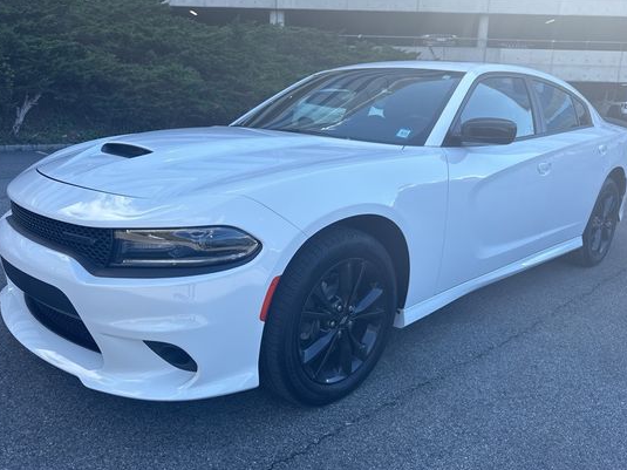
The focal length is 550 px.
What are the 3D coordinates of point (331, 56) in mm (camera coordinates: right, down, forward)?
(563, -5690, 17553)

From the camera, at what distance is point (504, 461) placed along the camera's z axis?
2233 mm

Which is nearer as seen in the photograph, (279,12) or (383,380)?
(383,380)

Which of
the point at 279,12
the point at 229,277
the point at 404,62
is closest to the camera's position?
the point at 229,277

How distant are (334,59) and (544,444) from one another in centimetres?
1653

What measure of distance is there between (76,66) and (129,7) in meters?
2.99

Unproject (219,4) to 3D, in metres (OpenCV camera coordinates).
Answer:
(-4.11, -10.12, 24.09)

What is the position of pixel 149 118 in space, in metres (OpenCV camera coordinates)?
(-3.68, -2.60, 12.41)

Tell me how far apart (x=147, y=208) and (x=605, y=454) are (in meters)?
2.09

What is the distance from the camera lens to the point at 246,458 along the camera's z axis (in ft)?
7.22

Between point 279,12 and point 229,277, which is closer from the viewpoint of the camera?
point 229,277

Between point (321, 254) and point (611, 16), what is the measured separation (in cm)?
2922

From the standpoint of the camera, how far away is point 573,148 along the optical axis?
3947 millimetres

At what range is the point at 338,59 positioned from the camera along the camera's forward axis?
57.8 feet

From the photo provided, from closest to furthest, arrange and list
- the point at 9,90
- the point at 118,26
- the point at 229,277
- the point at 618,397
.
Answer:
the point at 229,277 → the point at 618,397 → the point at 9,90 → the point at 118,26

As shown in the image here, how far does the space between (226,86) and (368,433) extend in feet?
40.1

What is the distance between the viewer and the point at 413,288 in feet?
9.37

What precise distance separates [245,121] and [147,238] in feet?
6.50

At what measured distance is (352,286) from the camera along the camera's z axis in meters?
2.56

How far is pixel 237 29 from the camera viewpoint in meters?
14.8

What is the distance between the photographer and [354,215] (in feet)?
8.02

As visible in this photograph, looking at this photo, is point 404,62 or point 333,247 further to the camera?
point 404,62

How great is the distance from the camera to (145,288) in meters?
1.99
